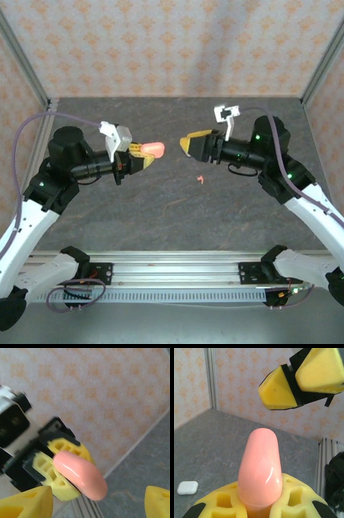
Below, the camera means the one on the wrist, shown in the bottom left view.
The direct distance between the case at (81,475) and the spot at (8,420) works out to 99 millimetres.
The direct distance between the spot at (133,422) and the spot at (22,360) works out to 529 millimetres.
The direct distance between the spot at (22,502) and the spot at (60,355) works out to 673 millimetres.
